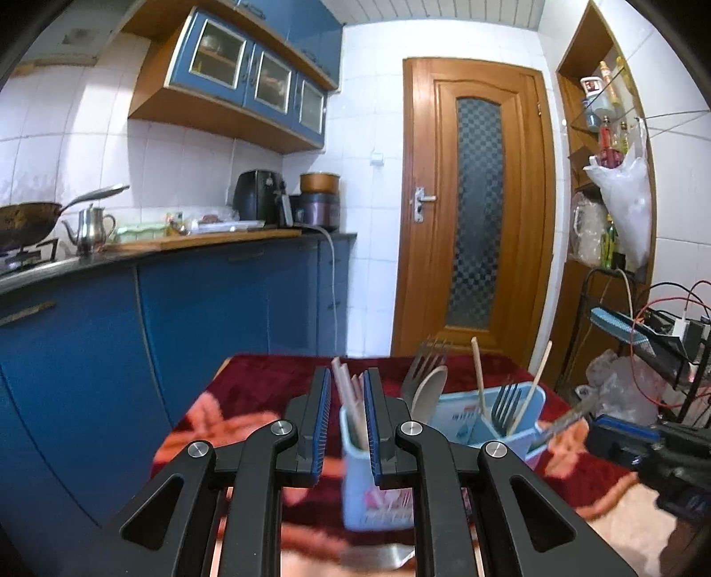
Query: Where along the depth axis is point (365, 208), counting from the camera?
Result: 58.8 in.
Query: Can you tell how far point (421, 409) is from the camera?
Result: 7.8 in.
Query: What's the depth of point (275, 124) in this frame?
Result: 40.7 in.
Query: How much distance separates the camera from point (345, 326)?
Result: 66.6 in.
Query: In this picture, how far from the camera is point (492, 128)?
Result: 42.7 in.
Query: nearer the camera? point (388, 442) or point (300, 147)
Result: Point (388, 442).
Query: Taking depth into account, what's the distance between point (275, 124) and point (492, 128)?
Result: 43.1 in.
